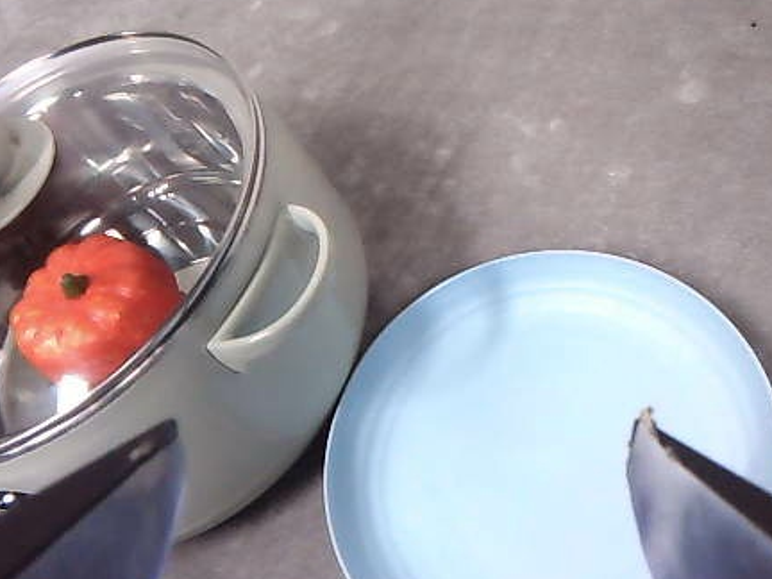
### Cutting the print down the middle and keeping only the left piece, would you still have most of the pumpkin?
yes

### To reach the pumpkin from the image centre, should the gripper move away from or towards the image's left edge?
towards

